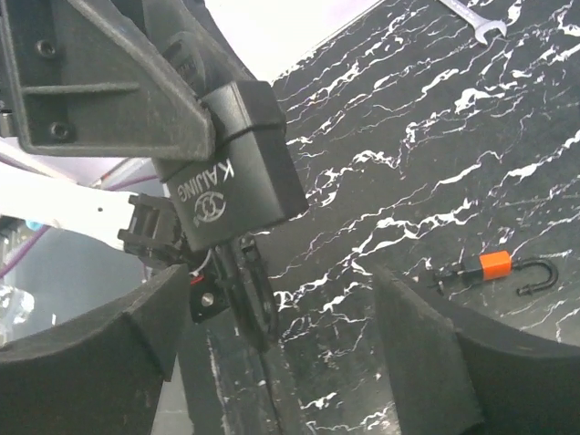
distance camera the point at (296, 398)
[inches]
18.0 in
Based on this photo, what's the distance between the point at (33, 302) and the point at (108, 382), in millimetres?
832 mm
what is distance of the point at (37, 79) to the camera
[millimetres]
143 mm
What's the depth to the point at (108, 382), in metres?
0.083 m
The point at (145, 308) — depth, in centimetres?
10.3 cm
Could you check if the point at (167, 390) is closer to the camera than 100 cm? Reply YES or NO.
YES
